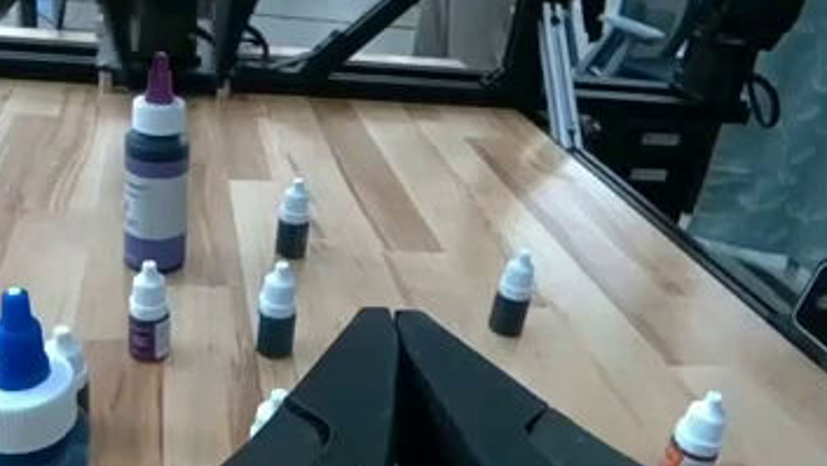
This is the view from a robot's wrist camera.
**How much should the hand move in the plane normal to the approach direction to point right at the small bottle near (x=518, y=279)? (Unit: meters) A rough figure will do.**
0.09 m right, 0.11 m down

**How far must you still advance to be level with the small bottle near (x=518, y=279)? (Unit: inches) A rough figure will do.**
11 in

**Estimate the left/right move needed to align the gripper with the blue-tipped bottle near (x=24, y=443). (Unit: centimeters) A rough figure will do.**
9 cm left

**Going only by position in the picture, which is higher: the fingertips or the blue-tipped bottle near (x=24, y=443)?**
the fingertips

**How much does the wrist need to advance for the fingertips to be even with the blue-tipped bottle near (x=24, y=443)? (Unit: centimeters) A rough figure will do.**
6 cm

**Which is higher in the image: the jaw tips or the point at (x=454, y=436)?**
the jaw tips

